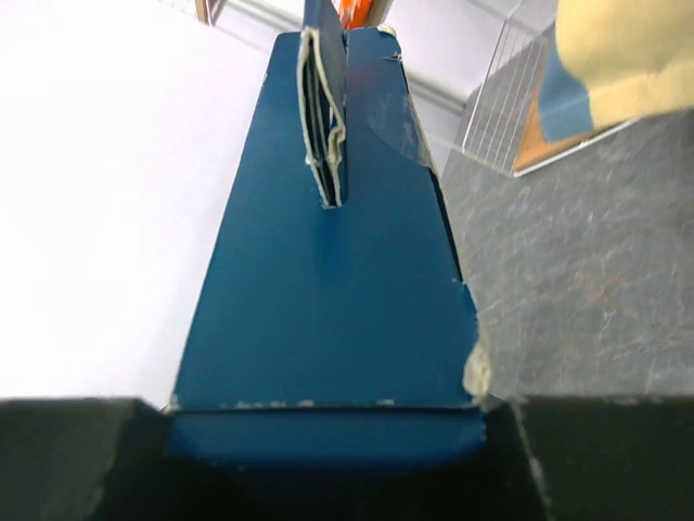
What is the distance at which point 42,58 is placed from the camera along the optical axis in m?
0.770

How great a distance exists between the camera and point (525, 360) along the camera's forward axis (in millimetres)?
394

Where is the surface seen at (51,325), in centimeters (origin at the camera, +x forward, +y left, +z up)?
(76.4, 53.5, -11.6)

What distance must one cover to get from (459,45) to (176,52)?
0.532 metres

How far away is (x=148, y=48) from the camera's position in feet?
2.638

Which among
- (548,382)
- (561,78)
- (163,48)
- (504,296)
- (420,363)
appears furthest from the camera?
(163,48)

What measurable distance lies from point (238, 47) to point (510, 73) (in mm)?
517

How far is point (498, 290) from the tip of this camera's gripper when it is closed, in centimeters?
38.0

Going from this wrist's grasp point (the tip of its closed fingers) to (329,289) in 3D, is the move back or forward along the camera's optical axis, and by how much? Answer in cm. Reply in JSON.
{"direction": "back", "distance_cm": 7.4}

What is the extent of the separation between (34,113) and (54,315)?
370 millimetres

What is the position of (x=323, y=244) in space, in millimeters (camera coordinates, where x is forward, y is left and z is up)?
(84, 4, 3)

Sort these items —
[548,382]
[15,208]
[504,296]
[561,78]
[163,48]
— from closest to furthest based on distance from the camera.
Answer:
[561,78] → [548,382] → [504,296] → [15,208] → [163,48]

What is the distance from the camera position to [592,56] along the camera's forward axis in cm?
22.3

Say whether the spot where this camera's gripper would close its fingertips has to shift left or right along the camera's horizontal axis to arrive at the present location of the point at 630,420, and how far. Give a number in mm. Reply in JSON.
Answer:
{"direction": "right", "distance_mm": 24}

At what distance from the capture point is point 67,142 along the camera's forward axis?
30.53 inches

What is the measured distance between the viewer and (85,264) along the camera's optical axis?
0.776 meters

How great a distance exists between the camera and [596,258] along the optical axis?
0.356 m

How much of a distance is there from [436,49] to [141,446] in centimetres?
86.3

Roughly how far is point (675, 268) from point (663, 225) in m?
0.038

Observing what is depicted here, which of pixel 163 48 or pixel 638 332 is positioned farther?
pixel 163 48

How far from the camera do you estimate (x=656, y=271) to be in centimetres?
29.7

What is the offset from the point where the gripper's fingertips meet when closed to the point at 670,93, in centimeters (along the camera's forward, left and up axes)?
(5.6, -16.1, 10.2)

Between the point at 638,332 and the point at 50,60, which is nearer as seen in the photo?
the point at 638,332

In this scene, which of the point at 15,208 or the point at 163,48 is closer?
the point at 15,208

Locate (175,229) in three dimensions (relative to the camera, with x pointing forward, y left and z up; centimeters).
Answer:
(80.6, 32.4, 6.1)

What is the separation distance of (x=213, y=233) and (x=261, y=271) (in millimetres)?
779

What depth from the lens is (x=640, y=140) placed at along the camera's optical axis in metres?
0.358
